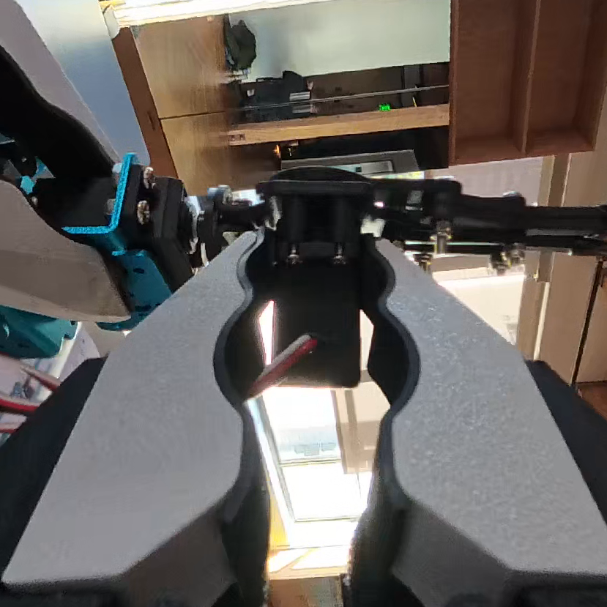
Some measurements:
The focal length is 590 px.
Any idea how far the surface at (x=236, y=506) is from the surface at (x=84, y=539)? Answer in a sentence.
I'd say 0.7 in.
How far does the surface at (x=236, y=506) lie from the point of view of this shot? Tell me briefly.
Somewhere near 2.8 in.
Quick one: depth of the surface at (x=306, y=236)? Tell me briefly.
Estimated at 5.0 in.
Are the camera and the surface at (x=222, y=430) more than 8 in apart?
No.
